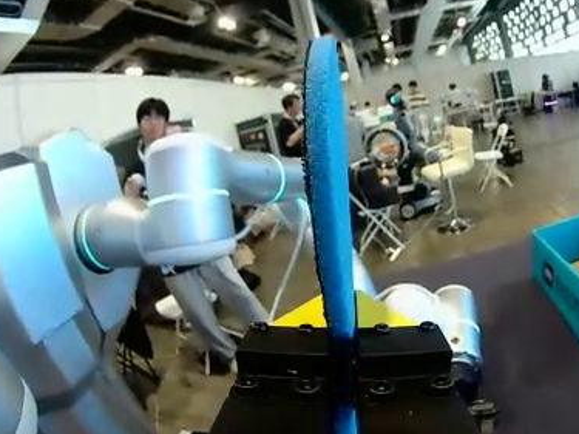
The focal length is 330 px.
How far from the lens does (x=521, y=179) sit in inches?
132.75

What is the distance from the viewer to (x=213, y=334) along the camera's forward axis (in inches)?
73.19

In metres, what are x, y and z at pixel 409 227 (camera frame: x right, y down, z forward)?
(1.275, 0.134, 3.309)

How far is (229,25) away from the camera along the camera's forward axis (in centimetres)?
528.8

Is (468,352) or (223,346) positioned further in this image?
(223,346)

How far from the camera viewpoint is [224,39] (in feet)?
18.886

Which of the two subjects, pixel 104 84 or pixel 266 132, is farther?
pixel 266 132

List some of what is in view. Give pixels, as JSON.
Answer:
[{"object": "insole", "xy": [328, 257]}]

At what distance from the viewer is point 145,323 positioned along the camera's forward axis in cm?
282.8

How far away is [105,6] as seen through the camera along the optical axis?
3448 millimetres

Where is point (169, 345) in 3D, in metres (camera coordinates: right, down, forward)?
(-1.001, 1.049, 2.379)

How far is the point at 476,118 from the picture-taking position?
543.6 cm

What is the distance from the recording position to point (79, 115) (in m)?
2.573

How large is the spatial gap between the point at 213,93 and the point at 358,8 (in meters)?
4.108

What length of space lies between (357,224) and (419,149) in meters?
1.088

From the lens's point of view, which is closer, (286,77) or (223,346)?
(223,346)

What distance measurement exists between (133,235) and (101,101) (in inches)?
125.08

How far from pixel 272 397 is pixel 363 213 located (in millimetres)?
2977
